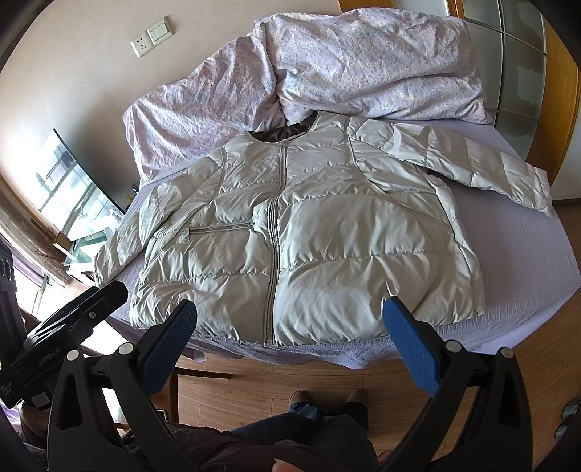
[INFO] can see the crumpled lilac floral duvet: yes
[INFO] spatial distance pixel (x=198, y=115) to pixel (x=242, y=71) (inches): 6.9
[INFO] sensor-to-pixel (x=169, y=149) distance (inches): 24.6
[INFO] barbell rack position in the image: no barbell rack in this image
